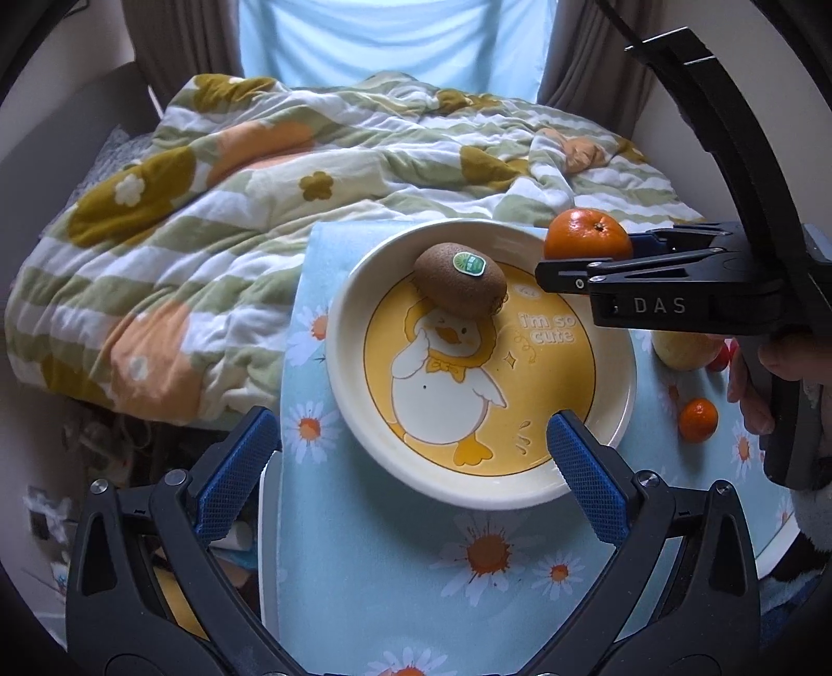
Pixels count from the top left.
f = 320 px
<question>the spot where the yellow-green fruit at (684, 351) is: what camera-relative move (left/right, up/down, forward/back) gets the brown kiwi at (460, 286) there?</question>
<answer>17.9 centimetres to the right / 4.5 centimetres down / 1.7 centimetres back.</answer>
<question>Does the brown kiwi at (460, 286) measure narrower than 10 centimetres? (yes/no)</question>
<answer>Yes.</answer>
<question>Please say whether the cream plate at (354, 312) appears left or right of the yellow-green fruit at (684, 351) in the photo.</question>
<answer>Left.</answer>
